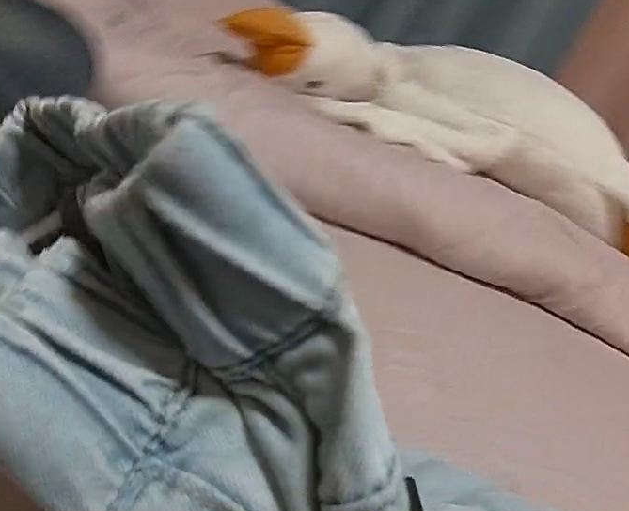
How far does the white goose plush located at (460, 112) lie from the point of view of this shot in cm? 67.6
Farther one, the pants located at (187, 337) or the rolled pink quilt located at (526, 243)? rolled pink quilt
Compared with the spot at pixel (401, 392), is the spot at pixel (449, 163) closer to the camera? Nope
